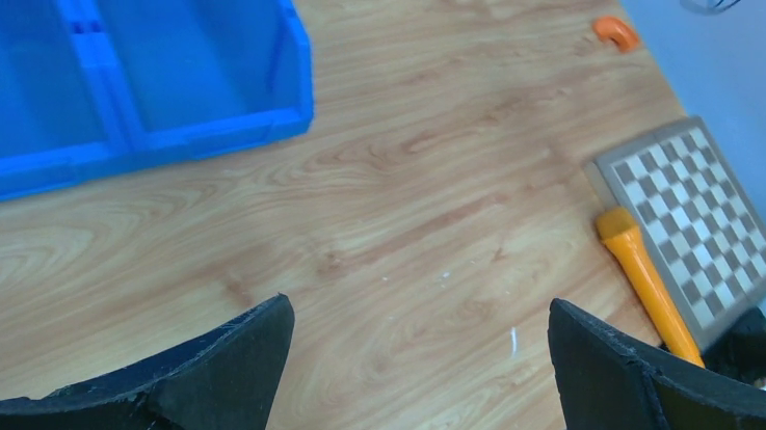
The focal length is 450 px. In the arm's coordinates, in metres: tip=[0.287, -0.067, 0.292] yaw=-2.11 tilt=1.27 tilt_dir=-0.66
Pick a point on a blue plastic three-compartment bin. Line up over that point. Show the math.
Blue plastic three-compartment bin: at (124, 85)
Going straight down, the gripper lands at: (303, 375)
Gap right in the picture ≈ -0.156 m
Gap up in the picture ≈ 0.183 m
Picture right, in the arm's axes = (cos(yaw), sin(yaw)) = (cos(-2.11), sin(-2.11)) = (-0.513, -0.858)
Picture up, in the arm's axes = (-sin(yaw), cos(yaw)) = (0.858, -0.513)
Move = gap right × picture right + gap up × picture up = -0.156 × (-0.513, -0.858) + 0.183 × (0.858, -0.513) = (0.237, 0.040) m
New position = tip + move = (0.287, -0.067) + (0.237, 0.040) = (0.524, -0.027) m
Distance to move = √(0.237² + 0.040²) = 0.240 m
Lined up before the move (within 0.02 m)? 0.240 ≥ 0.02, so no
